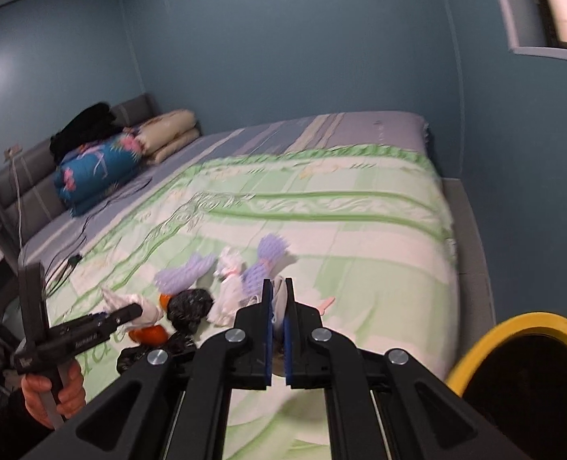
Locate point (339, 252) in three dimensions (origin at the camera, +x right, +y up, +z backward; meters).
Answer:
(0.089, -0.037, -0.391)

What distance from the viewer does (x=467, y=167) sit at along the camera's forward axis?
1163mm

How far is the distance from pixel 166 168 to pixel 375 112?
135.1 cm

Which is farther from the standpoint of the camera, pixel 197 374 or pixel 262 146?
pixel 262 146

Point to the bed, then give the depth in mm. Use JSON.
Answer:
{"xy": [359, 210], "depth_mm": 461}

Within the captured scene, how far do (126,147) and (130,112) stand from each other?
858mm

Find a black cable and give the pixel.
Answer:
(71, 261)

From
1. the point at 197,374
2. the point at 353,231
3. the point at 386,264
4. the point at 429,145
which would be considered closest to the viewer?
the point at 197,374

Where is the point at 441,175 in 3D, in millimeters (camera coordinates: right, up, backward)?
(1078, 365, -1427)

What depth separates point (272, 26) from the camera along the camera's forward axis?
4.124 feet

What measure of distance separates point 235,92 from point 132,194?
1.111 metres

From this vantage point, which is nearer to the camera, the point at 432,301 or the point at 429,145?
the point at 432,301

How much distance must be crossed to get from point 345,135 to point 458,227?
0.742m

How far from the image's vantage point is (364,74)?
126.1 cm

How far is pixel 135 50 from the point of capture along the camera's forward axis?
1.697 metres

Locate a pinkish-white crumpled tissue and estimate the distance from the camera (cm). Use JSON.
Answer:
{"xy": [280, 293], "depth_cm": 11.0}

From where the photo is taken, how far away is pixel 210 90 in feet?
5.739

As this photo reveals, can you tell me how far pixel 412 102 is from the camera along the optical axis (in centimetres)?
123.8

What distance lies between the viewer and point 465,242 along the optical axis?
3.124 ft

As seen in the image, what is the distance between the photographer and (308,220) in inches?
19.45
